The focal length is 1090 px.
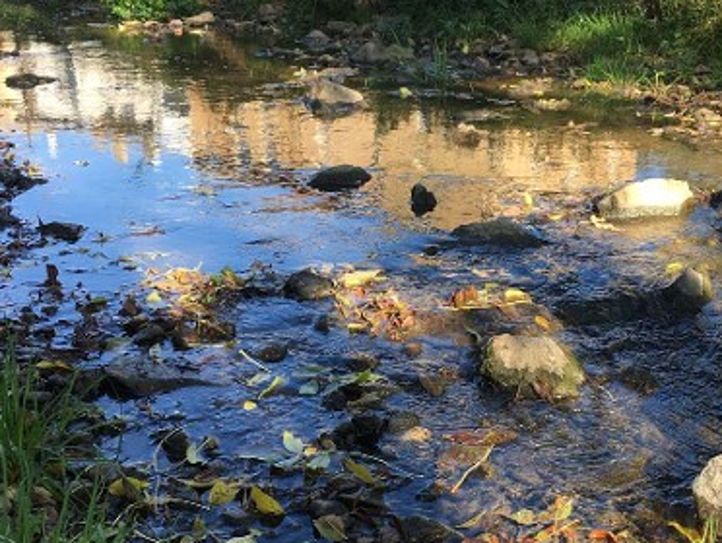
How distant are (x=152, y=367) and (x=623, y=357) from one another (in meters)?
1.96

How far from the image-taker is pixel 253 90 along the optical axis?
36.0 feet

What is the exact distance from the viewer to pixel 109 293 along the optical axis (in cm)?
546

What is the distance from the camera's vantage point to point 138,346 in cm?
476

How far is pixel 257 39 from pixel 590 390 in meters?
11.0

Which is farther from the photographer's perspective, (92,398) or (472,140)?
(472,140)

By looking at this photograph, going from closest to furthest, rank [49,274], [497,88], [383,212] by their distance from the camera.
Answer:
1. [49,274]
2. [383,212]
3. [497,88]

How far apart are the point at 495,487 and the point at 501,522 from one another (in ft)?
0.68

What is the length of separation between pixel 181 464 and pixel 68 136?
5850 mm

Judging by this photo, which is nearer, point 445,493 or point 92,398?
point 445,493

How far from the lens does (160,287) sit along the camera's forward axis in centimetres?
547

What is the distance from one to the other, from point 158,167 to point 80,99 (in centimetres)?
296

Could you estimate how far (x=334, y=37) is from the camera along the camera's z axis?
1384 centimetres

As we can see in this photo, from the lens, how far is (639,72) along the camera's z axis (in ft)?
34.1

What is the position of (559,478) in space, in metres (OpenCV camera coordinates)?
(0.67, 0.70, 3.63)

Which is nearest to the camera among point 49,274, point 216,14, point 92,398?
point 92,398

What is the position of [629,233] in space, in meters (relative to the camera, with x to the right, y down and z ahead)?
(1.54, -0.22, 6.17)

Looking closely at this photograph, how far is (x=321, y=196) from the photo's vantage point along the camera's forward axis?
717 centimetres

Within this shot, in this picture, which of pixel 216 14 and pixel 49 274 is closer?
pixel 49 274

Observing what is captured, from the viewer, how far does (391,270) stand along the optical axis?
5690mm

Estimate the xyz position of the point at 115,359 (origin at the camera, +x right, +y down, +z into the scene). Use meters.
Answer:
(-1.01, 0.37, 4.60)

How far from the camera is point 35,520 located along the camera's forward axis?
9.35ft

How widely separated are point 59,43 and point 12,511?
12014mm
